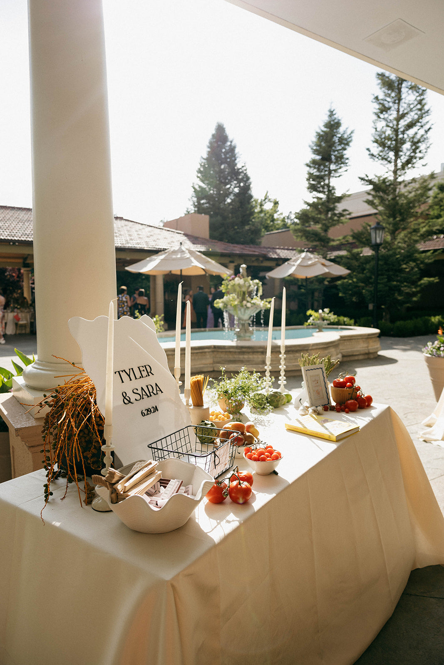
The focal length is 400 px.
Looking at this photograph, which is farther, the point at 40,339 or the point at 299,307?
the point at 299,307

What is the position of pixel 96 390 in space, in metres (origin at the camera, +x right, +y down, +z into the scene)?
(-0.47, 0.22, 1.53)

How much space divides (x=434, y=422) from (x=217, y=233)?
29.2 m

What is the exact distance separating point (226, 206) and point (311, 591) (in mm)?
33710

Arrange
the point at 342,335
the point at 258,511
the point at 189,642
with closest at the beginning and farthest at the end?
1. the point at 189,642
2. the point at 258,511
3. the point at 342,335

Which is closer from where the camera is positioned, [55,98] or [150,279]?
[55,98]

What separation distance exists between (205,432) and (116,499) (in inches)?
28.7

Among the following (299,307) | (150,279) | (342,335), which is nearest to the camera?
(342,335)

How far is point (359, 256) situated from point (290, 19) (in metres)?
16.6

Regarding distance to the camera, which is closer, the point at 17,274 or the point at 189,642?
the point at 189,642

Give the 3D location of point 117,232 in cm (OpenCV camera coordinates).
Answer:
(-427, -406, 1648)

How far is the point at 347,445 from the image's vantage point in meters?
2.09

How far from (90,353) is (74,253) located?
1.18m

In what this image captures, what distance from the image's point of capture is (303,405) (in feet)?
8.39

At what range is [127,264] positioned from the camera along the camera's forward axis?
736 inches

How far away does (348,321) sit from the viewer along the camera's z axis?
1560 centimetres

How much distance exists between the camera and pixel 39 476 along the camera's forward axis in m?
1.68

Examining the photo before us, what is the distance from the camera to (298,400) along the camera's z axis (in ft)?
8.63

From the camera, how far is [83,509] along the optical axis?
139 cm

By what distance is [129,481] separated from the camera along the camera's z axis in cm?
122

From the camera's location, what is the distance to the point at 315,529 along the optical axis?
5.53 ft

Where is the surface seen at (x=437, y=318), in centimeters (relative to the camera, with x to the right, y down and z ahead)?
(820, -55, 1541)

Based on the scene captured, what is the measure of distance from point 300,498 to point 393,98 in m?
20.4
